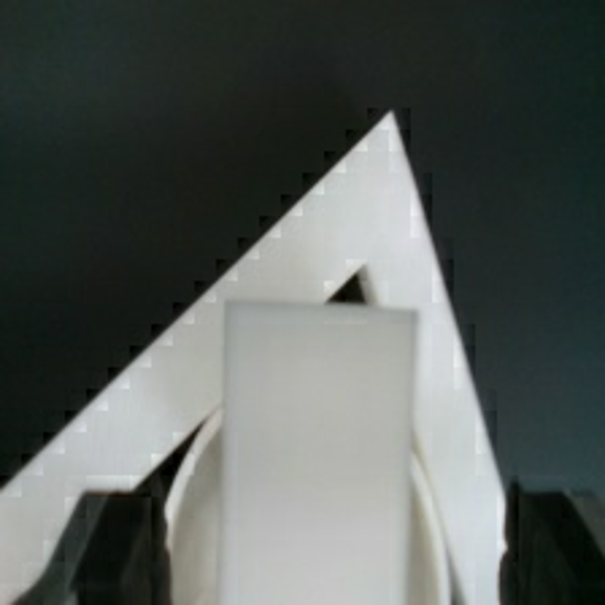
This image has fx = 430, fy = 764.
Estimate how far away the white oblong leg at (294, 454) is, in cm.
10.2
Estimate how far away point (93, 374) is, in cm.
16.5
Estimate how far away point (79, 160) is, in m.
0.162
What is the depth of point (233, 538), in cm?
10.1
